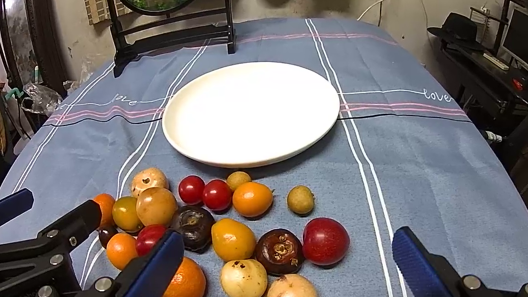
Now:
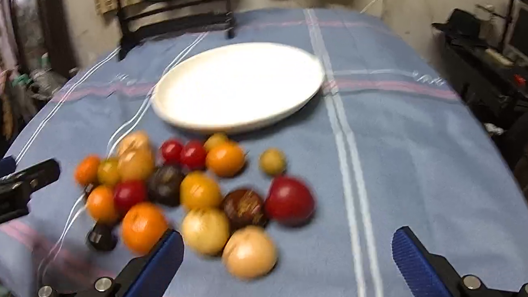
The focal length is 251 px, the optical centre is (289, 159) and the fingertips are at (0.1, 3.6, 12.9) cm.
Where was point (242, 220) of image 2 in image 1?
[279, 264]
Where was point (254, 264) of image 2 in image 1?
out of view
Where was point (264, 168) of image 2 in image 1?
[294, 207]
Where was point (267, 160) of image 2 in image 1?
[296, 198]
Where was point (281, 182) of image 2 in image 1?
[316, 224]
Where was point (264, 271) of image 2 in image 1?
out of view
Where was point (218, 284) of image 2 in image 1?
out of view
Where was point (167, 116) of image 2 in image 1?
[180, 149]
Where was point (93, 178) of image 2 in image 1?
[108, 219]
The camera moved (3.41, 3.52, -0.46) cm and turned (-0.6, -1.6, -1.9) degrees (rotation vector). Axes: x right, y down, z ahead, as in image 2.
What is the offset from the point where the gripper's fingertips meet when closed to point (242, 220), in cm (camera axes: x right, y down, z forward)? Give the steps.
Match in image 1: (279, 264)
Lens distortion: small
Without the rotation = (279, 264) rotated by (0.6, 1.6, 1.9) degrees = (283, 261)
Disparity in x = 283 − 242 = 41 px
Pixels from centre = 283 − 289 = -6 px
Depth = (focal length × move right − pixels from centre × move ahead) / disparity = (251 × 3.41 − (-6) × (-0.46)) / 41 = (855.91 − 2.76) / 41 = 853.15 / 41 = 20.8 cm
Right of the camera ≈ -4.0 cm
Down from the camera ≈ 5.2 cm
From the fingertips = (right, down, depth) − fingertips = (-4.0, 5.2, 20.8) − (0.1, 3.6, 12.9) = (-4.1, 1.6, 7.9) cm
Would closing now pinch that exact spot? no
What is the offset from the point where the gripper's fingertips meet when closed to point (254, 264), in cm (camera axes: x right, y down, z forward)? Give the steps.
Match in image 1: out of view, so can't triangulate
Estimated depth ≈ 16.8 cm
Right of the camera ≈ -2.5 cm
Down from the camera ≈ 7.6 cm
From the fingertips = (right, down, depth) − fingertips = (-2.5, 7.6, 16.8) − (0.1, 3.6, 12.9) = (-2.6, 4.0, 3.9) cm
Would closing now pinch that exact spot? no
